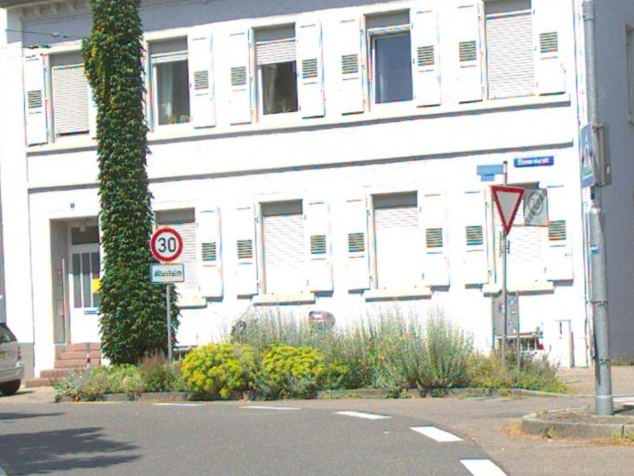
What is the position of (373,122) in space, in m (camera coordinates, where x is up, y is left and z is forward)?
(2.30, -1.17, 29.99)

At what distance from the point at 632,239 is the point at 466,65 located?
223 inches

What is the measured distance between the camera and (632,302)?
31.3 m

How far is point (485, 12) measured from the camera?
29.4m

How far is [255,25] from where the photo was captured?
31.2 metres

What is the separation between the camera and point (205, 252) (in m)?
31.4

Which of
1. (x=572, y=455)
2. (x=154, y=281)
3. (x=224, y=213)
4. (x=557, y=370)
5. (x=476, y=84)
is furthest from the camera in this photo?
(x=224, y=213)

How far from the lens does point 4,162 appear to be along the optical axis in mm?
33354

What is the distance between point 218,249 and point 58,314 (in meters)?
4.40

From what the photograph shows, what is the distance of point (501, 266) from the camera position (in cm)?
2906

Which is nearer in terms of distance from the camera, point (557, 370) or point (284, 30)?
point (557, 370)

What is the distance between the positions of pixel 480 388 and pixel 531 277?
7.42 m

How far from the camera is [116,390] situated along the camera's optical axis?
25.4 meters

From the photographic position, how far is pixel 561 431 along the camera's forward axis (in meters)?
13.7

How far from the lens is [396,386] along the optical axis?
22.0 meters

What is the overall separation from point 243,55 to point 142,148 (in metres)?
5.31

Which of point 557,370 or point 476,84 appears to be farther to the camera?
point 476,84

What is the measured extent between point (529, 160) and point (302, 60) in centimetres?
535

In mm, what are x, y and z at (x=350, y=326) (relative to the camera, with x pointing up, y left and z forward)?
(-1457, -589, 24844)

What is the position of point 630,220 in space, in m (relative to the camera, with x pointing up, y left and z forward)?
(0.36, -6.88, 31.43)

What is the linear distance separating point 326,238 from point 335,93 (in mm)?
2890

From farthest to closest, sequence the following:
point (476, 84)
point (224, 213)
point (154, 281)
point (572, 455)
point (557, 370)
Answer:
point (224, 213) → point (476, 84) → point (154, 281) → point (557, 370) → point (572, 455)
